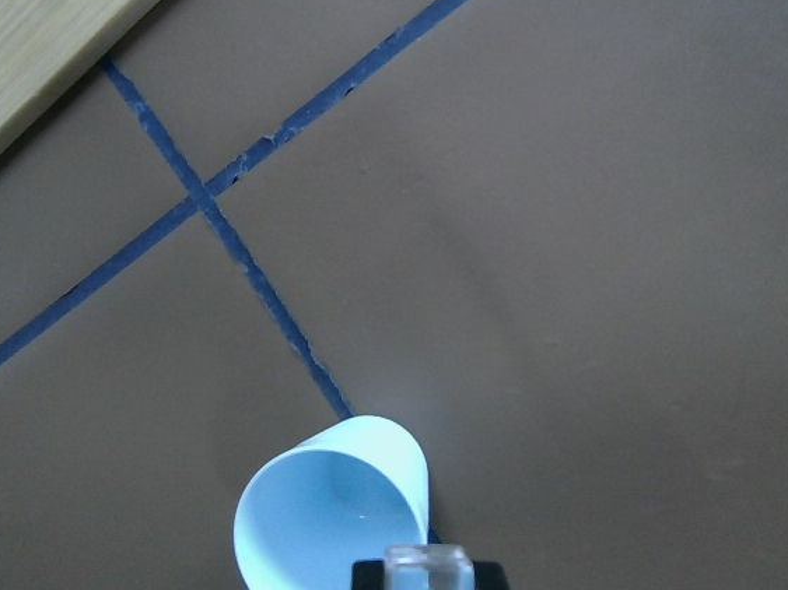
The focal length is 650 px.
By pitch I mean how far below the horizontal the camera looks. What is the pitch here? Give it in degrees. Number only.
79
